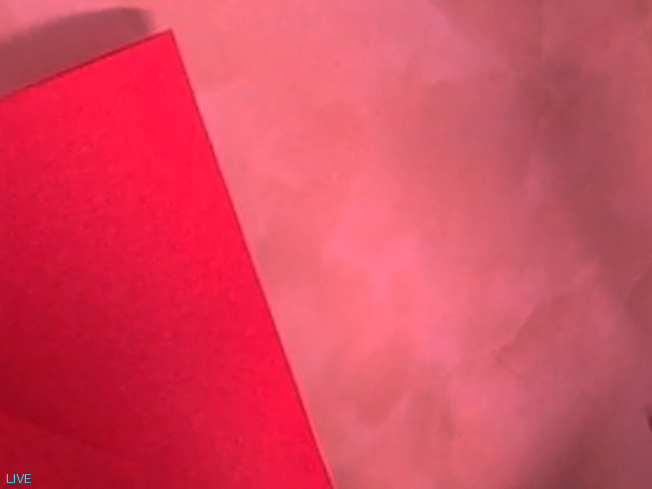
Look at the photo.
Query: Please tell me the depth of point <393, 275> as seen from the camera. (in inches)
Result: 4.6 inches
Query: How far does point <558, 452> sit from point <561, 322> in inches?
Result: 0.8 inches
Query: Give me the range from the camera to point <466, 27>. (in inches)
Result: 5.0 inches
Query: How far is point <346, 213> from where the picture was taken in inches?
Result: 4.4 inches
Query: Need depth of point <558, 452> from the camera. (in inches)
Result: 5.8 inches
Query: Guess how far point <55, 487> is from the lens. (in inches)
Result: 3.1 inches
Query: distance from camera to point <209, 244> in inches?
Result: 3.7 inches
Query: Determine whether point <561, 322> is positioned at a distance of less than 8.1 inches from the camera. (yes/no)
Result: yes
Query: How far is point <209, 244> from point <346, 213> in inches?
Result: 0.9 inches
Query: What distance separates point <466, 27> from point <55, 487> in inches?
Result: 3.2 inches
